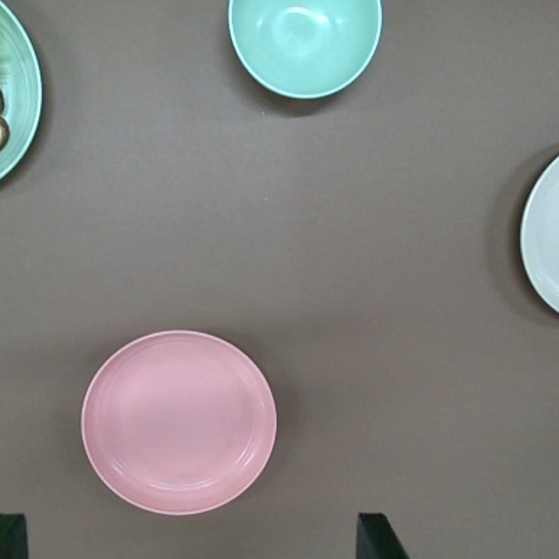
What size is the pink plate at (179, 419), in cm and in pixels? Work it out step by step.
Actual size ~ 19.8 cm
Opposite edges: (111, 490), (246, 356)
Size in pixels = sqrt((246 - 111)**2 + (490 - 356)**2) = 190 px
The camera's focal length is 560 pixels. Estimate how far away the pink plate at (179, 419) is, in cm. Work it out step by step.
Depth = focal length * actual size / size in pixels = 560 * 19.8 / 190 = 58.4 cm
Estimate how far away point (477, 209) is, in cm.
57.0
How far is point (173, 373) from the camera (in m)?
0.580
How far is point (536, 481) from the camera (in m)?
0.628
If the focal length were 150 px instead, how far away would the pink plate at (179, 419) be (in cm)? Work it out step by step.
Depth = focal length * actual size / size in pixels = 150 * 19.8 / 190 = 15.6 cm
